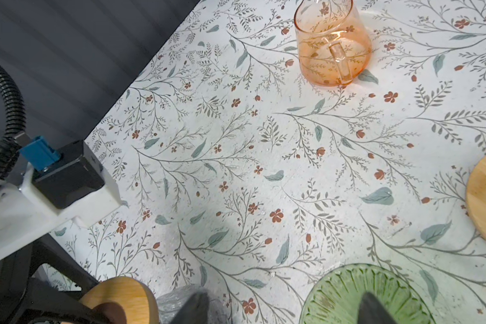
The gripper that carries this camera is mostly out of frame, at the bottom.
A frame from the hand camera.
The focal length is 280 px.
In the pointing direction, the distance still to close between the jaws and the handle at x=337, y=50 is 27.9 cm.
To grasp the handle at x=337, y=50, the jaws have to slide right.
